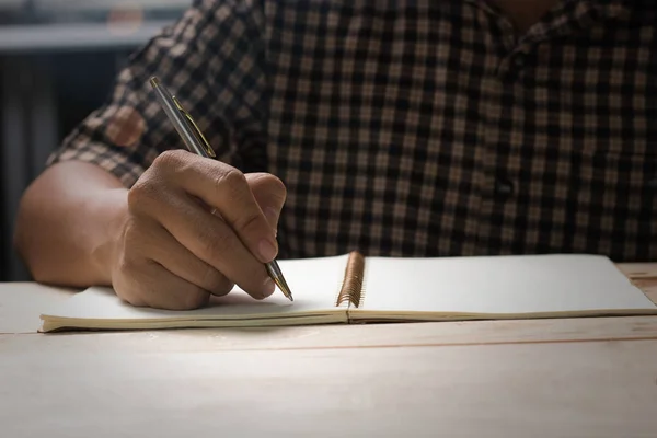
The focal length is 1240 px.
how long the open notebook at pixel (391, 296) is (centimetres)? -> It measures roughly 27.9 cm.
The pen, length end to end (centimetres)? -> I make the pen about 12.7 cm.
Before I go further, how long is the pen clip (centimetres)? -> I'd say 3.6 cm.
